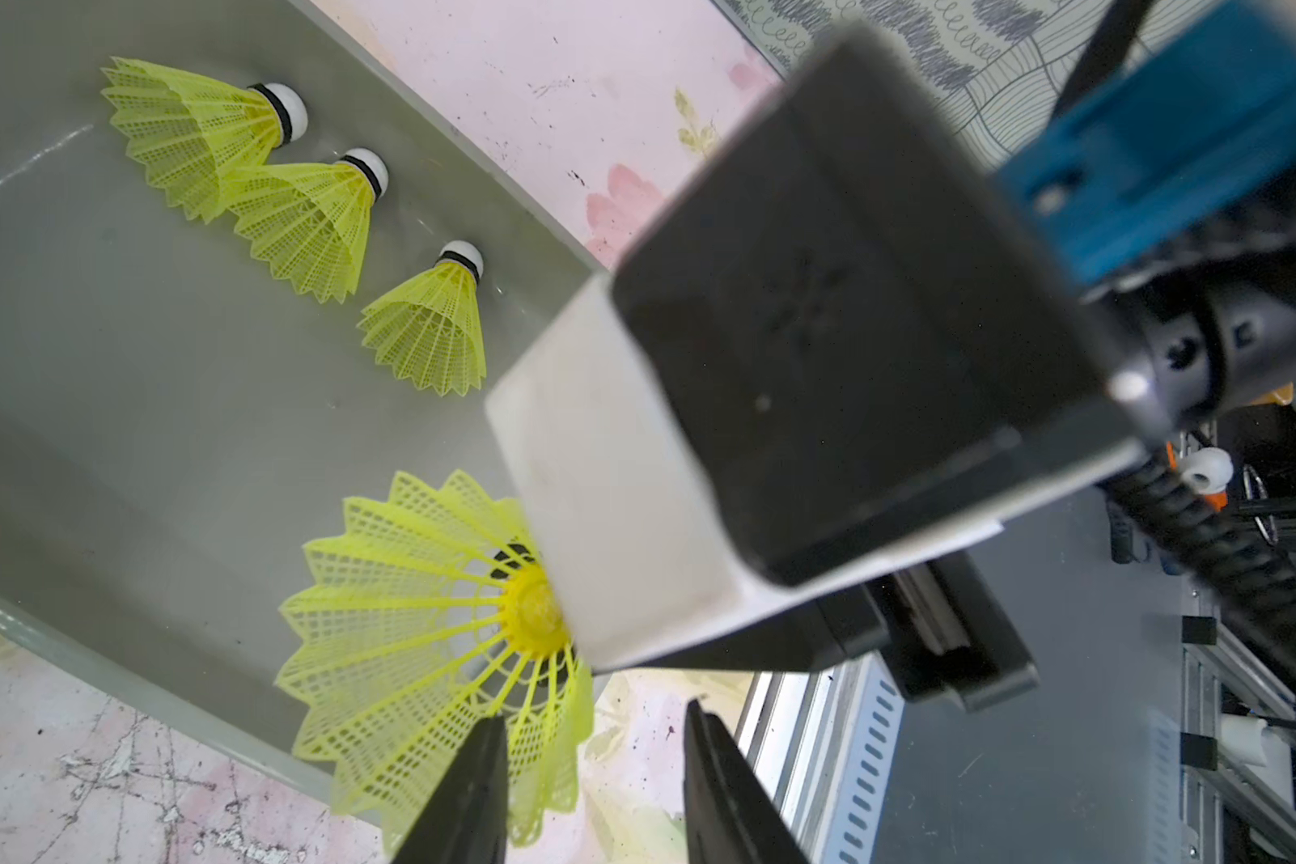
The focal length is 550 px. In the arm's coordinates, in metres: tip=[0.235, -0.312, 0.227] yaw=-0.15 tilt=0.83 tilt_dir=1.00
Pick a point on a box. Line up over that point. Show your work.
Box: at (85, 389)
Spot straight below the gripper: (556, 725)
Error right in the image ≈ -0.157 m
Error up in the image ≈ 0.109 m
Image right, in the arm's axes = (cos(yaw), sin(yaw)) = (cos(-0.15), sin(-0.15)) = (0.989, -0.149)
Image up, in the arm's axes = (-sin(yaw), cos(yaw)) = (0.149, 0.989)
Move = error right × image right + error up × image up = -0.157 × (0.989, -0.149) + 0.109 × (0.149, 0.989) = (-0.139, 0.131) m
Target = tip + move = (0.235, -0.312) + (-0.139, 0.131) = (0.096, -0.181) m
Distance to move = √((-0.139)² + 0.131²) = 0.191 m
Lined up already (within 0.02 m)? 0.191 ≥ 0.02, so no
